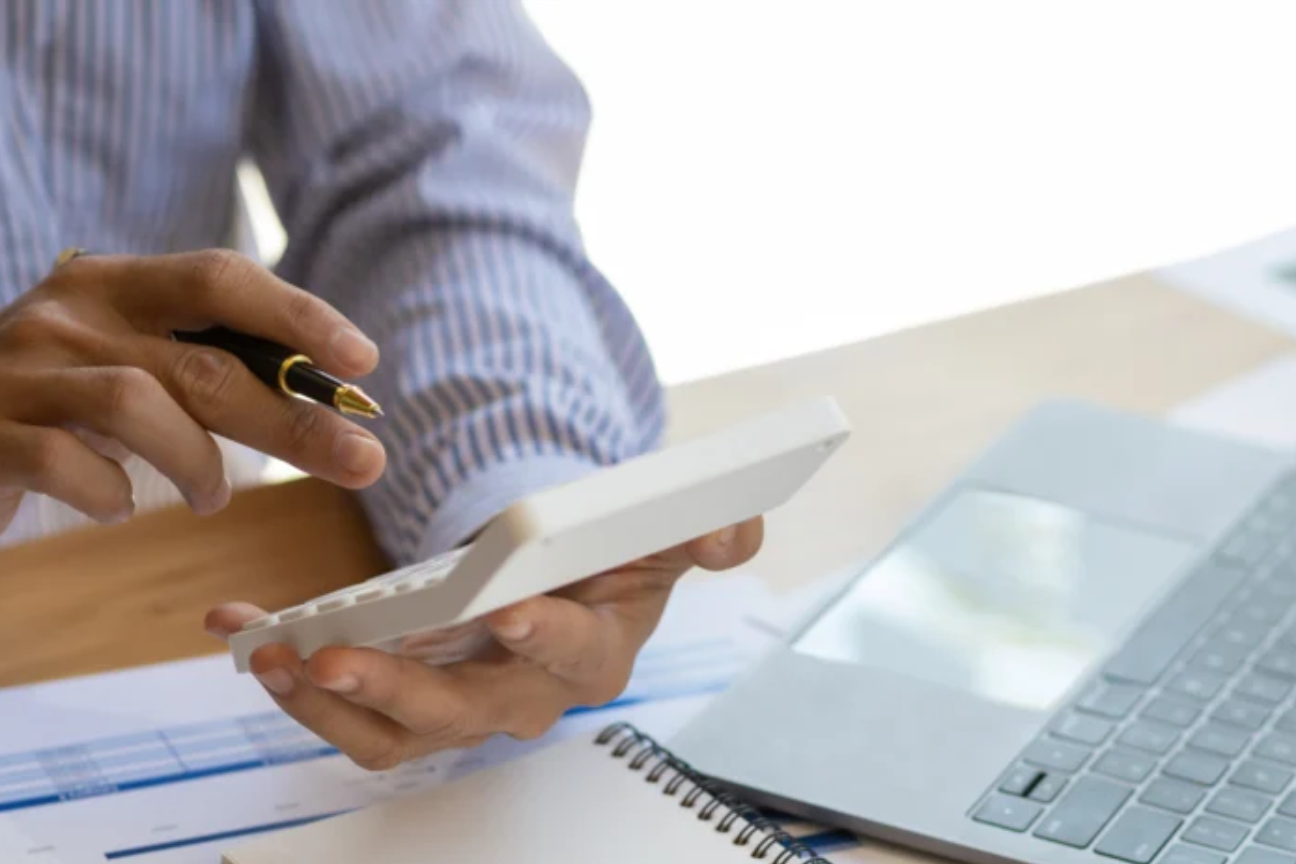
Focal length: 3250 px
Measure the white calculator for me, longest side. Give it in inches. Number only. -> 6.5
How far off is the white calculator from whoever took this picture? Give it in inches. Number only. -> 31.2
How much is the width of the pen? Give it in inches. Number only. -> 0.4
